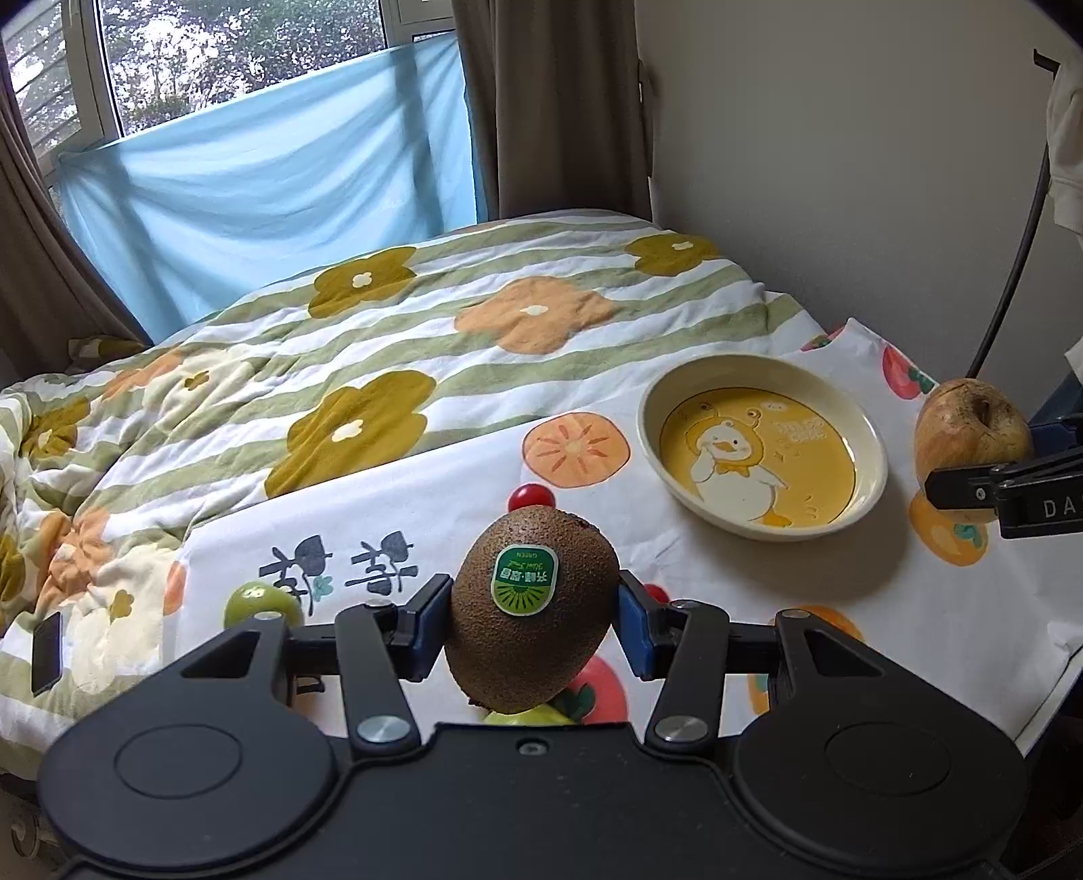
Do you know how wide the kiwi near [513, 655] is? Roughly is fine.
About 43 millimetres.

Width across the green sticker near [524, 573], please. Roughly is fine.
About 16 millimetres.

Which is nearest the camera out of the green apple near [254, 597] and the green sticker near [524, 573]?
The green sticker.

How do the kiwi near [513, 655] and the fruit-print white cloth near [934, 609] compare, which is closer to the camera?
The kiwi.

